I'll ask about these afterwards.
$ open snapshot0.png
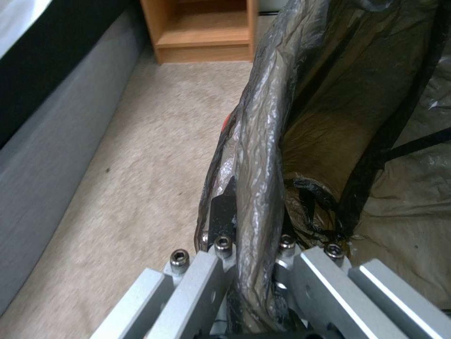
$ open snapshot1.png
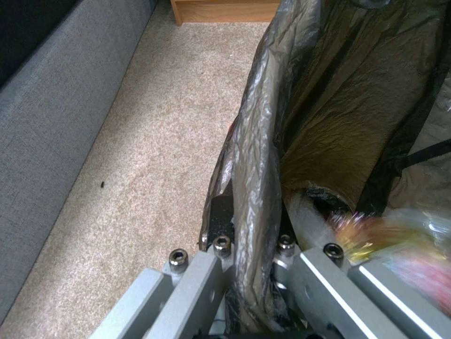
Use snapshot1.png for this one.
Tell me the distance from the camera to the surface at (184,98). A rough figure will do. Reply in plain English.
Relative to the camera, the surface at (184,98) sits at a depth of 63 centimeters.
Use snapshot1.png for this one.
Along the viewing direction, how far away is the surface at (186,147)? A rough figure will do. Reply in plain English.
The distance from the camera to the surface at (186,147) is 56 centimeters.
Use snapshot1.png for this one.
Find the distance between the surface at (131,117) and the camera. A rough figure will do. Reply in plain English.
The scene depth at the surface at (131,117) is 63 centimeters.
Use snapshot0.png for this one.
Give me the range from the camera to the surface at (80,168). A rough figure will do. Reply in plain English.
The surface at (80,168) appears at a camera distance of 74 centimeters.
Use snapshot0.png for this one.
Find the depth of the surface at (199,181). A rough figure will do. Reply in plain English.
The surface at (199,181) sits 69 centimeters from the camera.
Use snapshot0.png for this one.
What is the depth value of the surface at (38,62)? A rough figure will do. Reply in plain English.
The distance between the lens and the surface at (38,62) is 58 centimeters.
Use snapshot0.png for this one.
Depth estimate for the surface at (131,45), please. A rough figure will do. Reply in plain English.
The surface at (131,45) is at a depth of 100 centimeters.
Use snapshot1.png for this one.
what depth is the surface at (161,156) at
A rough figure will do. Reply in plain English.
From where the picture was taken, the surface at (161,156) is about 56 centimeters away.
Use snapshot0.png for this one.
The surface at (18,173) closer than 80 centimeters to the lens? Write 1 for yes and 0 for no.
1
